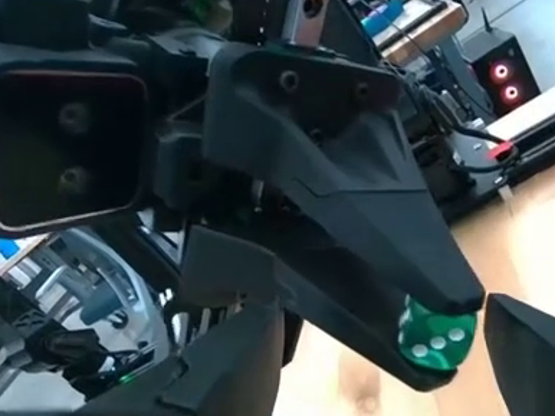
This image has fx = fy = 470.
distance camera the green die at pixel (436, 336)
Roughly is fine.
4 in
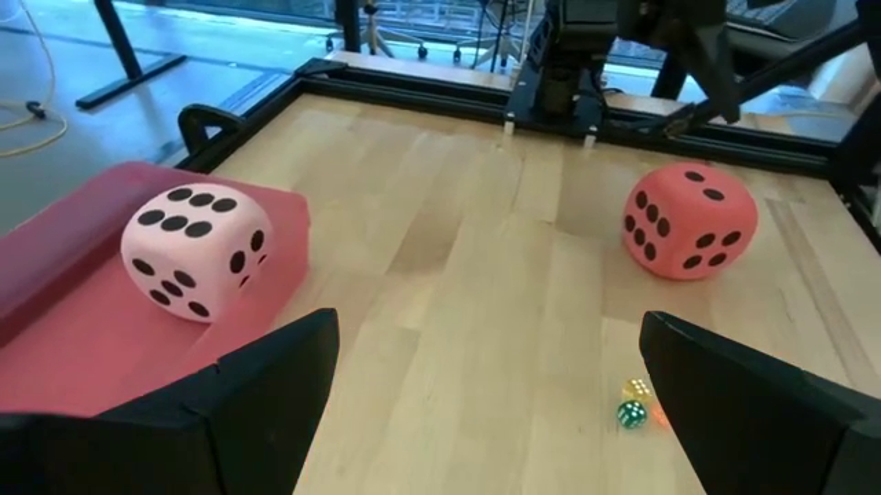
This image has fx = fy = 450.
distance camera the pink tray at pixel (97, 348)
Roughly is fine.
12 in
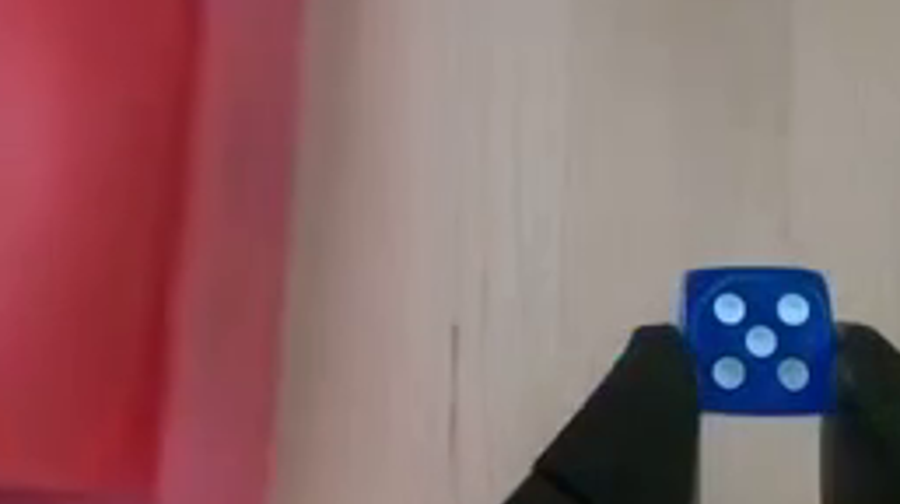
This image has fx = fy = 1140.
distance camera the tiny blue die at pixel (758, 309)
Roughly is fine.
4 in
